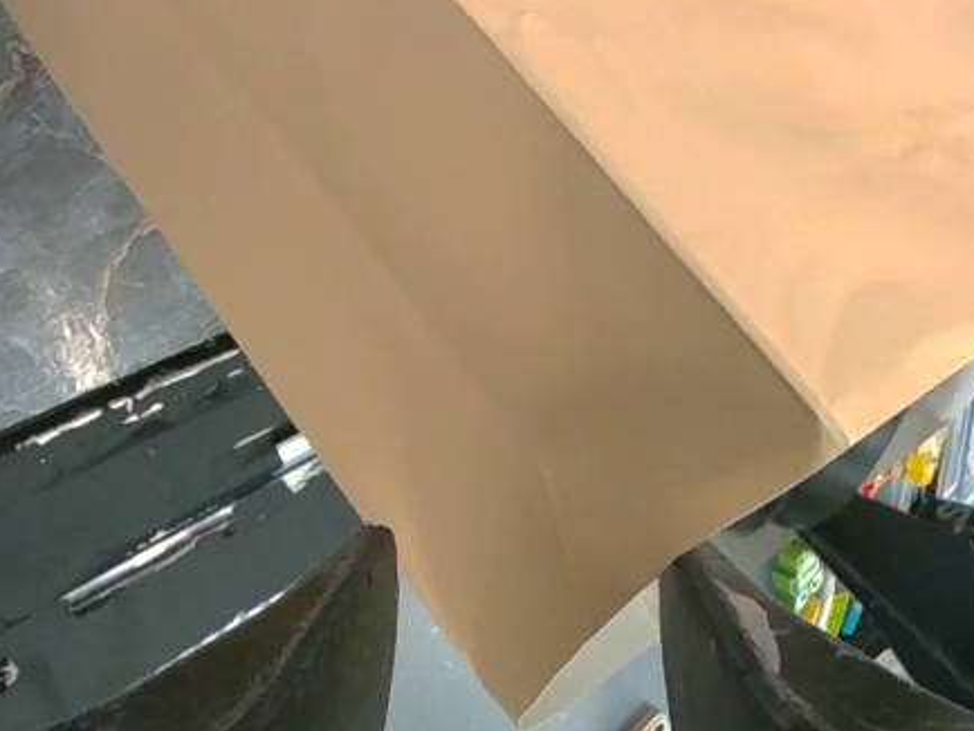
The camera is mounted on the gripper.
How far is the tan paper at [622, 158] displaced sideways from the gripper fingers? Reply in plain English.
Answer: From here, 1.3cm right.
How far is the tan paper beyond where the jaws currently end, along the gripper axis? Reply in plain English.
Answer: Around 2.6cm forward.
